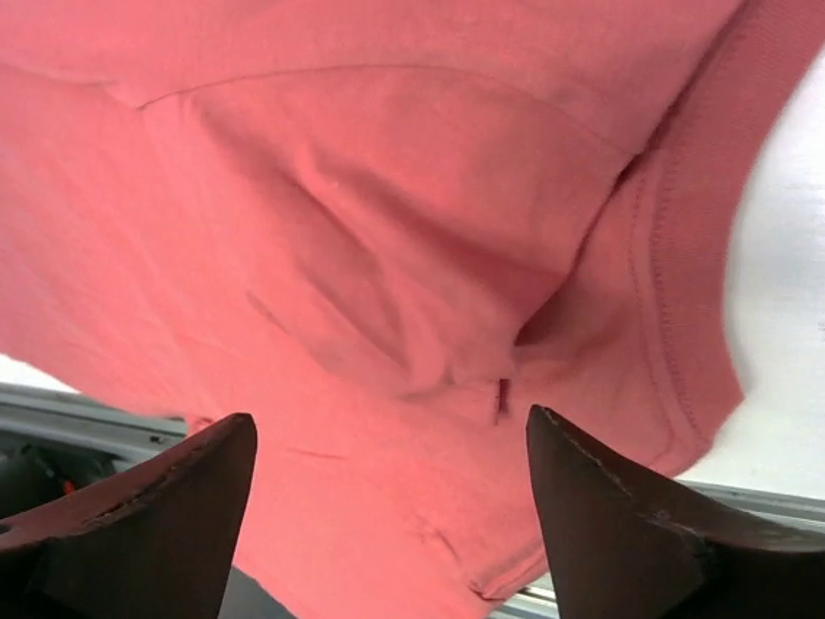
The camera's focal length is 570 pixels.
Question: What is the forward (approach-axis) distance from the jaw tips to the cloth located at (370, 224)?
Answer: For the fingertips to be even with the cloth located at (370, 224), the arm must advance 10.5 centimeters.

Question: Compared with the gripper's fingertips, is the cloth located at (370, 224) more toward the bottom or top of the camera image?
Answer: The cloth located at (370, 224) is closer to the top edge than the gripper's fingertips.

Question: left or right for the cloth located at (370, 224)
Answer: The cloth located at (370, 224) is positioned to the gripper's left.

